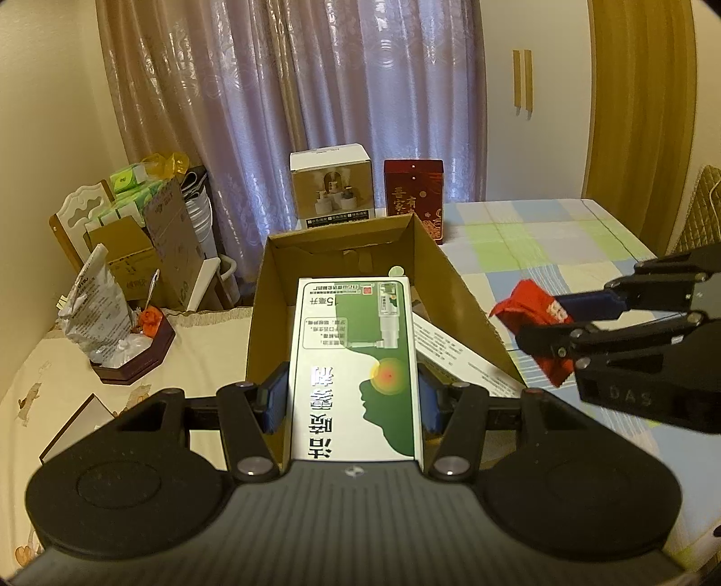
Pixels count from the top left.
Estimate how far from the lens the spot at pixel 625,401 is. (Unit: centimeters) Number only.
9.2
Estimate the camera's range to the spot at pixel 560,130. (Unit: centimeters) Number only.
76.9
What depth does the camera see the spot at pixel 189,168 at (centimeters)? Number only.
141.0
